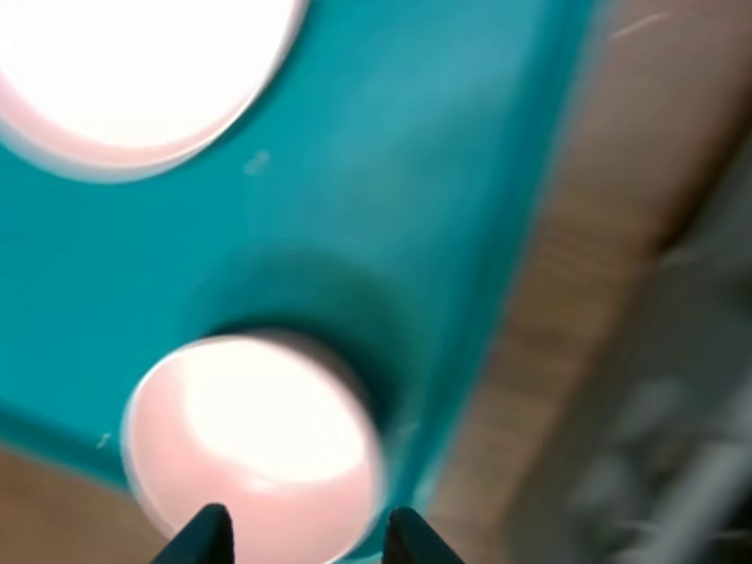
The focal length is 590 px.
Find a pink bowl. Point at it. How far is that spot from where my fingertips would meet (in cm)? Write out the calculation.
Where the fingertips would meet: pixel (304, 538), depth ≈ 9.5 cm
Pink bowl: pixel (253, 451), depth ≈ 30.7 cm
Ahead = object depth - fingertip depth = 30.7 - 9.5 = 21.2 cm
Right of the fingertips ≈ -2.7 cm
Down from the fingertips ≈ 3.2 cm
Distance = sqrt(ahead^2 + right^2 + down^2) = sqrt(21.2^2 + (-2.7)^2 + 3.2^2) = 21.6 cm
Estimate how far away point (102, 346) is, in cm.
33.4
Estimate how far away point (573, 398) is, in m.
0.27
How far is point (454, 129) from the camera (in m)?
0.25
